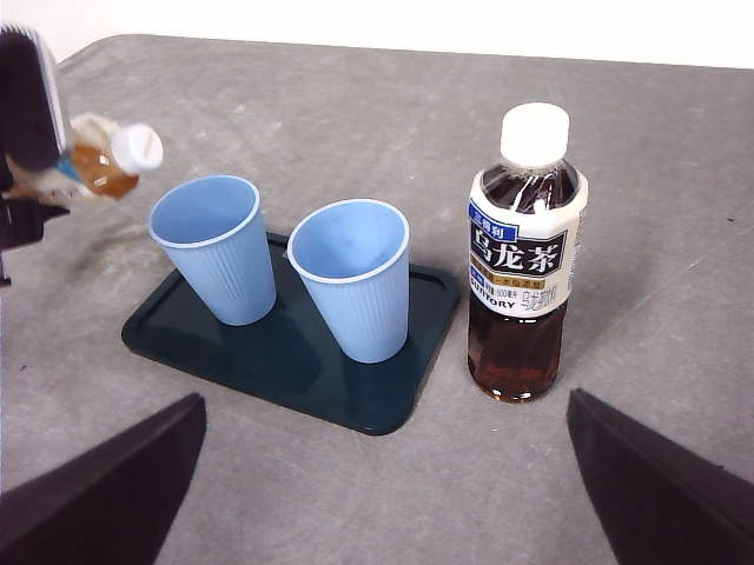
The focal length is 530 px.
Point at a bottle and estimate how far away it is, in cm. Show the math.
Location: (527, 200)
Edges: (470, 243), (574, 260)
Apparent size = √((574 - 470)² + (260 - 243)²) = 105 px
Physical size ≈ 5.5 cm
Distance from the camera = focal length × physical size / apparent size = 530 × 5.5 / 105 = 27.8 cm
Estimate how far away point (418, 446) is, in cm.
36.4
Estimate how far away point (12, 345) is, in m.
0.470
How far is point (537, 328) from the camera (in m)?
0.316
